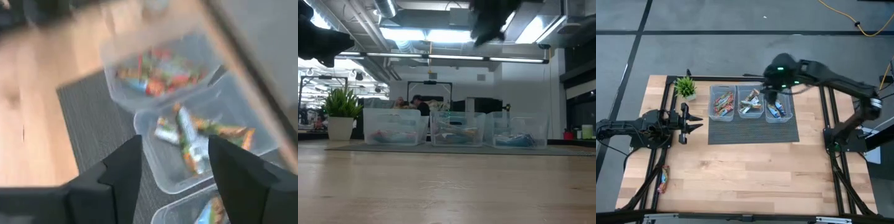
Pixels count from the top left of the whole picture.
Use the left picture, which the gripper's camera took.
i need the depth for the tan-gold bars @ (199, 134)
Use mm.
347 millimeters.
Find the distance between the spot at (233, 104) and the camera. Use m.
0.371 meters.
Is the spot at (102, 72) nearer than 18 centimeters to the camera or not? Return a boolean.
False
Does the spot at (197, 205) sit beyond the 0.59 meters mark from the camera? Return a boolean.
False
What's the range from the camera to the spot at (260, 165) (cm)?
6.8 centimeters.
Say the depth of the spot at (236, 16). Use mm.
434 millimeters.
